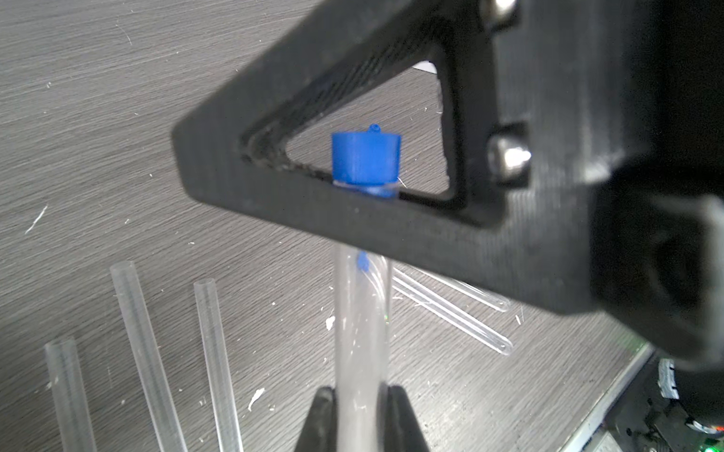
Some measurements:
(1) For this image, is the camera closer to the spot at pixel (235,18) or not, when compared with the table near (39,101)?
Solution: No.
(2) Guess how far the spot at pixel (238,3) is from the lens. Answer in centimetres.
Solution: About 37.5 centimetres.
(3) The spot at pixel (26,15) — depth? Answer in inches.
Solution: Roughly 11.8 inches.
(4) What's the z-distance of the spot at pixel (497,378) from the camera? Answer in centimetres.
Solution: The depth is 29.0 centimetres.
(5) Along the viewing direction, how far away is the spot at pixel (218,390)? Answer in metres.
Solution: Approximately 0.230 metres.
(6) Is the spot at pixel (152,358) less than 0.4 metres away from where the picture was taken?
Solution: Yes.
